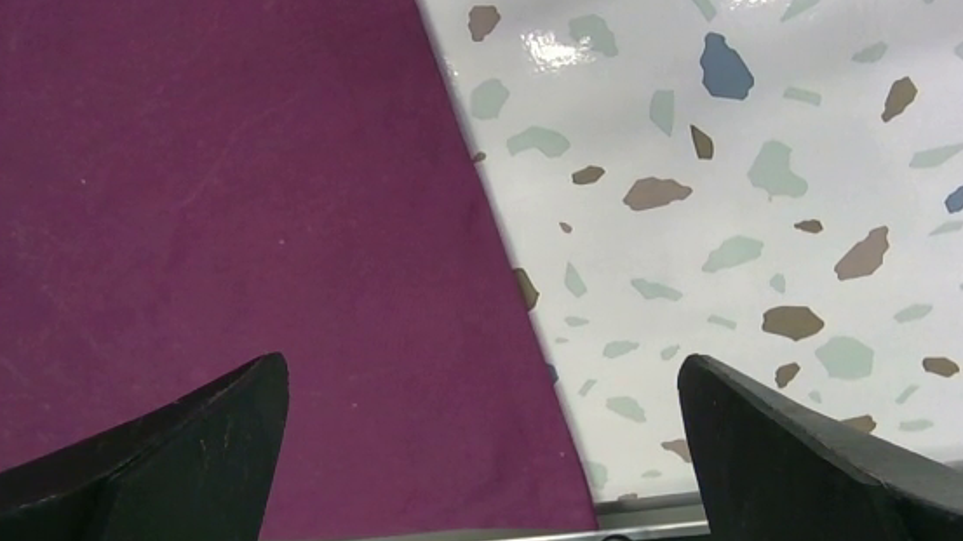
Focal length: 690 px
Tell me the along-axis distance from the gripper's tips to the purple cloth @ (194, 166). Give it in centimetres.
Approximately 10.4 centimeters.
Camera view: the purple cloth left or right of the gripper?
Left.
